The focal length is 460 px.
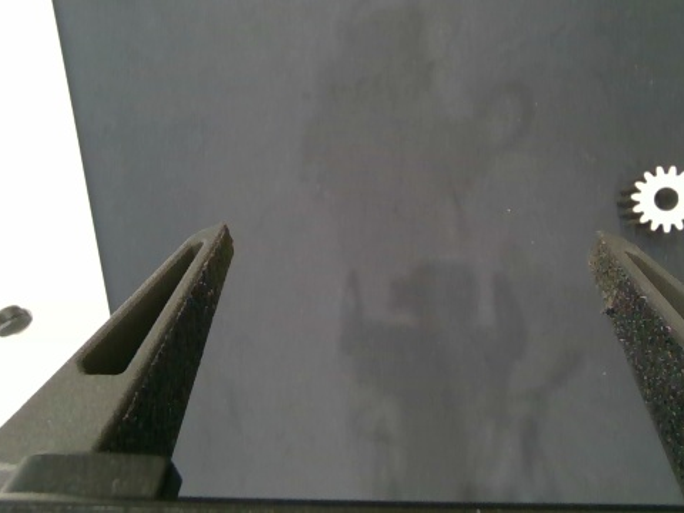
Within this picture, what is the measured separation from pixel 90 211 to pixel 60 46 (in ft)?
0.451

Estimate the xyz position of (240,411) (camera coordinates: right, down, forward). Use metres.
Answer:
(-0.079, 0.121, 0.367)

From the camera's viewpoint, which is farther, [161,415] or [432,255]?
[432,255]

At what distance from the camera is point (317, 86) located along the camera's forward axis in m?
0.350

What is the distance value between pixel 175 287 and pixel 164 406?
26 millimetres

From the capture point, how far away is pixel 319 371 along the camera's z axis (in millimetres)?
354

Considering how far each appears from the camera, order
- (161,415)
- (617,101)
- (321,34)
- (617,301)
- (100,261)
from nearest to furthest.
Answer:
(161,415) < (617,301) < (617,101) < (321,34) < (100,261)

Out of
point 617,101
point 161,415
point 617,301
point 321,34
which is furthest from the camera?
point 321,34

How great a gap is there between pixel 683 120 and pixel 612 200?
2.84 inches

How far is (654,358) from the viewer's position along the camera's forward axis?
3.57 inches

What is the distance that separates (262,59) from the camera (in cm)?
35.8

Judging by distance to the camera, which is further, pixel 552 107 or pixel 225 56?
pixel 225 56

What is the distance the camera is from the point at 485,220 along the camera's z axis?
329 mm

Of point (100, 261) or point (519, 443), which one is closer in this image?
point (519, 443)

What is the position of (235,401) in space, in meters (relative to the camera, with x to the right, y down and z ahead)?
(-0.082, 0.113, 0.367)

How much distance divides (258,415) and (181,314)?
0.294 meters

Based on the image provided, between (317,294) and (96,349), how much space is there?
271 mm

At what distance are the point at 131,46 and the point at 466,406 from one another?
382 millimetres

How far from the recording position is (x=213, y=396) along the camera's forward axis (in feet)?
1.215

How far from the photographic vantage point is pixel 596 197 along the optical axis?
314mm

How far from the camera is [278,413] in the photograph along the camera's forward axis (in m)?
0.361

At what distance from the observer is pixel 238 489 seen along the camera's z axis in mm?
367

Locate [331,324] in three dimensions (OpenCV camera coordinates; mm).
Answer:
(-7, 51, 352)
